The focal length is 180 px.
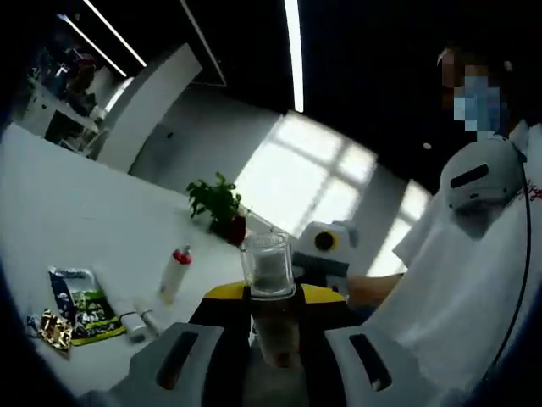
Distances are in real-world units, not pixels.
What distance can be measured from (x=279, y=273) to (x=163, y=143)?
3.791m

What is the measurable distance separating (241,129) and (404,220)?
3106mm

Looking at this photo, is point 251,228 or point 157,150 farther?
point 157,150

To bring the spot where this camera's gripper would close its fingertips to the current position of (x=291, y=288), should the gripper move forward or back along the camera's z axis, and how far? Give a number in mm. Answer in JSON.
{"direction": "back", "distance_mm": 25}

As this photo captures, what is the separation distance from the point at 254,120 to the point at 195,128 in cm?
114.5

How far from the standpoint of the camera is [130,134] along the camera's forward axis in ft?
6.476

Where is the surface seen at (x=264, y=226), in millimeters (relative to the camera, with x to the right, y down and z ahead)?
(-145, 359, 2601)

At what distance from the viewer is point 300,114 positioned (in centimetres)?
285.1

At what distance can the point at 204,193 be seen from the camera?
1.053 m

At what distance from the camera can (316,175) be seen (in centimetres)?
266.3

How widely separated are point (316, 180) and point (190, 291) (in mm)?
2465

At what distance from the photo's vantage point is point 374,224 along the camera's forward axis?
2391mm

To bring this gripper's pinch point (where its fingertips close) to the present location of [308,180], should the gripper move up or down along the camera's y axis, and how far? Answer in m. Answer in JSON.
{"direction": "up", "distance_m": 0.381}

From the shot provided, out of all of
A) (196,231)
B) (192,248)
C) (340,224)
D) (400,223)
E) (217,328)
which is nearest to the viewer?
(217,328)

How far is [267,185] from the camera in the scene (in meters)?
2.725

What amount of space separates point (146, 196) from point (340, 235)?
1.062 metres

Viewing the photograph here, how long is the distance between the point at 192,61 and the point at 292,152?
7.917 ft

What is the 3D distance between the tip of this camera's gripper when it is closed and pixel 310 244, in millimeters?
109

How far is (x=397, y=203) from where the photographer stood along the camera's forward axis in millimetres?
2380

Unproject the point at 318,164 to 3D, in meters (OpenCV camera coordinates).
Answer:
(0.686, -0.589, 2.686)

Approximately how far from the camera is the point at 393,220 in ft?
7.728

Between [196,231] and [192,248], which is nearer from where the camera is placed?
[192,248]

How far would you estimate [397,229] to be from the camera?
7.621ft

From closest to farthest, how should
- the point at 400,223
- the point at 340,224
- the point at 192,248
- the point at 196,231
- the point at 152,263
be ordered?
the point at 340,224 → the point at 152,263 → the point at 192,248 → the point at 196,231 → the point at 400,223

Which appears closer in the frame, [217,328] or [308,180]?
[217,328]

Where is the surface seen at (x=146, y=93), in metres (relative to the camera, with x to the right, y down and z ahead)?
(-1.922, -1.630, 1.813)

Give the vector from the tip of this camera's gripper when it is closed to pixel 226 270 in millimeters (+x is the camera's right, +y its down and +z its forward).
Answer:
(-198, 236, 568)
